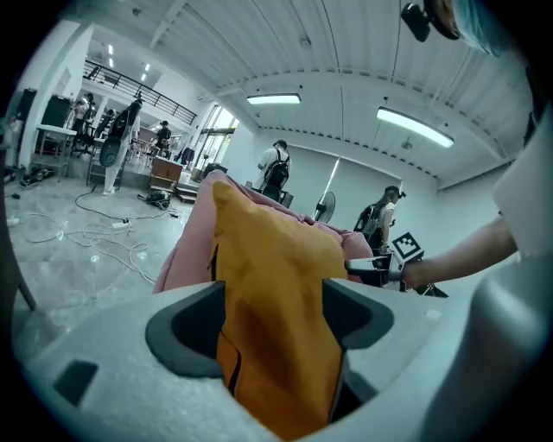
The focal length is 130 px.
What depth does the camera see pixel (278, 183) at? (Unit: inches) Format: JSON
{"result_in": 78.8}
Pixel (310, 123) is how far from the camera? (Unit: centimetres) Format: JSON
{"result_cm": 286.0}
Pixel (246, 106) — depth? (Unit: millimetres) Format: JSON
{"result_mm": 2952}
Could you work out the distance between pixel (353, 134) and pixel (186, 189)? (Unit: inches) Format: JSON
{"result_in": 172.4}
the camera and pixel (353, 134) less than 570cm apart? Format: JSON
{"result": true}
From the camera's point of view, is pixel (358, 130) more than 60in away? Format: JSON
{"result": true}
